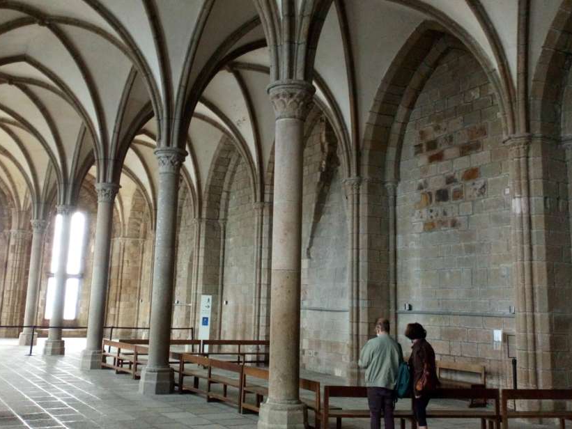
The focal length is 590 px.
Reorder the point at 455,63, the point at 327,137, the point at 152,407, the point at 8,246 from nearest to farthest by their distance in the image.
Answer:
the point at 152,407, the point at 455,63, the point at 327,137, the point at 8,246

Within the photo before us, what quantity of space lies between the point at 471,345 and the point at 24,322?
16.1 m

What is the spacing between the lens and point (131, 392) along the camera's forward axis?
32.5 feet

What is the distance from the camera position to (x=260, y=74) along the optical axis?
49.9 ft

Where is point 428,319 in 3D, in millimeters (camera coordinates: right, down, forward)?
(2885, 2122, 11975)

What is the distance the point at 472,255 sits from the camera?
1119cm

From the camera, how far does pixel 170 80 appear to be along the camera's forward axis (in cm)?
1104

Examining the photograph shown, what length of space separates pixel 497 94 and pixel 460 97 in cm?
183

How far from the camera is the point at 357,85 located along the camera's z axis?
12.7 meters

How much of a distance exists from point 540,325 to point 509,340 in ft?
3.74

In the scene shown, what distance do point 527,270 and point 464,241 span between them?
2071mm

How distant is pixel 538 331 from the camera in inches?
362

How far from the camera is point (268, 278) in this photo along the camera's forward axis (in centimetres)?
1652

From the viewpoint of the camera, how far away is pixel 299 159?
25.1ft

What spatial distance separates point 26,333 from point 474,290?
15.5 m

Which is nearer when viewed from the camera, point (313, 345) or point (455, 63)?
point (455, 63)

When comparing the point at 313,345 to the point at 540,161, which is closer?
the point at 540,161

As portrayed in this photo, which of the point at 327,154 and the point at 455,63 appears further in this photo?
the point at 327,154

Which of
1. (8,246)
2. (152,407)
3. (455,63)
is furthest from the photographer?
(8,246)

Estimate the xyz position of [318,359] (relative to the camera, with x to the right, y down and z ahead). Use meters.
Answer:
(0.83, 3.70, 14.96)

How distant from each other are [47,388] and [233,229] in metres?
10.6

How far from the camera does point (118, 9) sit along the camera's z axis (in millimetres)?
11154

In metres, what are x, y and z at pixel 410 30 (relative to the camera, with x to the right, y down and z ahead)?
(2.52, -3.73, 11.98)
